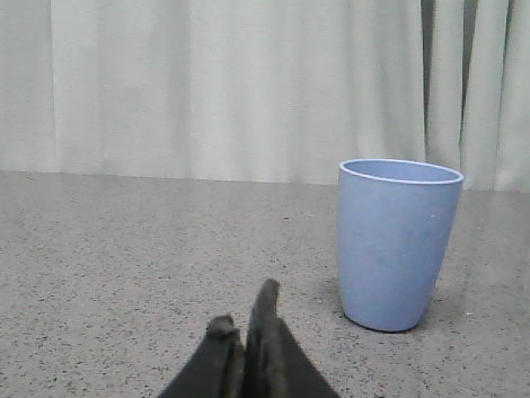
Query: Whats the length of the blue cup at (396,204)
Result: 12.2 cm.
Query: Teleop here, how wide is the blue cup at (396,204) so I can set the jaws?
Result: 6.7 cm.
Query: How far is the blue cup at (396,204) from where the picture was taken?
Result: 33.2 cm.
